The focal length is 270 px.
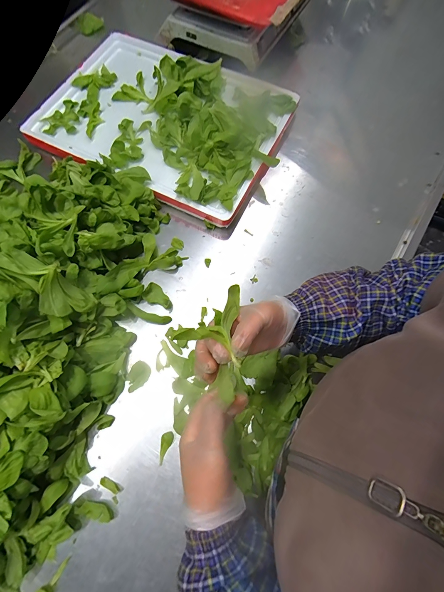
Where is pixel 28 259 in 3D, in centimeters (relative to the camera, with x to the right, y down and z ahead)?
(-29.1, -5.5, 41.0)

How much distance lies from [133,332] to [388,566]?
458 mm

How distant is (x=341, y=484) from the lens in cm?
19.9

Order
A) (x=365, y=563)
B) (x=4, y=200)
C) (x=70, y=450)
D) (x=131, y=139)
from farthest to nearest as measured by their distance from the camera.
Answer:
1. (x=131, y=139)
2. (x=4, y=200)
3. (x=70, y=450)
4. (x=365, y=563)

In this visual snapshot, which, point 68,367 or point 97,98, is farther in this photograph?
point 97,98

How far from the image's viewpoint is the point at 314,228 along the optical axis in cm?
57.4

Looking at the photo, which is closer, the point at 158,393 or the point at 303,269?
the point at 158,393

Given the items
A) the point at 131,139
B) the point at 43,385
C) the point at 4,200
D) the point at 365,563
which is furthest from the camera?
the point at 131,139

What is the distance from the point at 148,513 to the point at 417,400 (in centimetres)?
43.0

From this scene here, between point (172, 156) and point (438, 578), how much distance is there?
68.5 cm

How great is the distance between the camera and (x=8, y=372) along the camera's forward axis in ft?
1.22

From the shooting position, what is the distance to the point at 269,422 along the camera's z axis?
43.3 cm

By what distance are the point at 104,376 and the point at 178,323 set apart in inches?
6.00

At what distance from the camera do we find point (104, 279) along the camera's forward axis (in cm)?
47.4

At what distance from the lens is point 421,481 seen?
0.550 feet

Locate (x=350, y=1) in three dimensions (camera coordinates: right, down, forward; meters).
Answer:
(0.529, -1.213, 1.125)

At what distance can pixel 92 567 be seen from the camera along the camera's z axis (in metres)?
0.40

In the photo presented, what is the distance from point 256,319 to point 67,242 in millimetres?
341

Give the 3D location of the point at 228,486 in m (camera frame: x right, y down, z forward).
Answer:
(0.006, 0.188, 0.269)

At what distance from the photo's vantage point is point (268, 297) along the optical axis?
53.5 cm

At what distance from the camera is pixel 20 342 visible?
15.11 inches

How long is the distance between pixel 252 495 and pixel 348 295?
0.33 m

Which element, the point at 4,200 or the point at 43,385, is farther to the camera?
the point at 4,200
